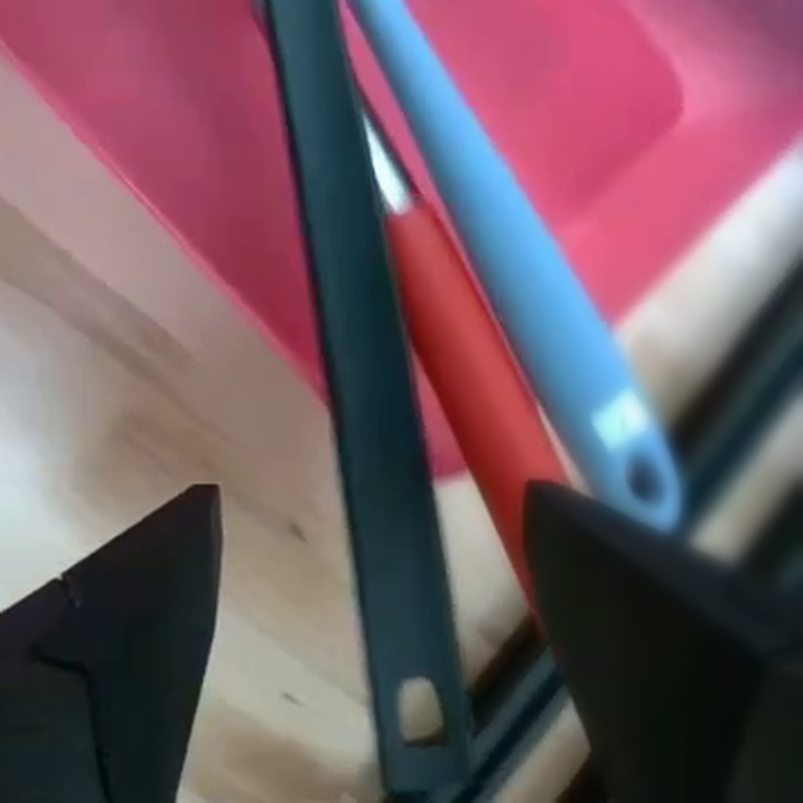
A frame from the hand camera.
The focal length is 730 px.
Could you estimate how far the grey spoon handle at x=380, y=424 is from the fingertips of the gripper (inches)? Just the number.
2.1
